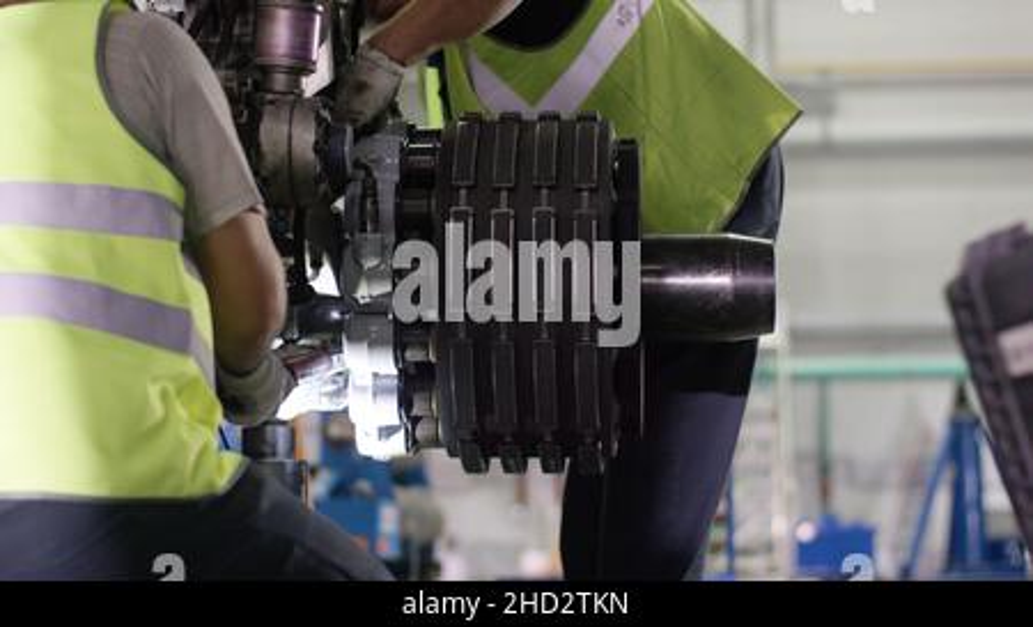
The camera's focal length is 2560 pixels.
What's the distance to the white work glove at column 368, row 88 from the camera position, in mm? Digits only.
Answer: 3980
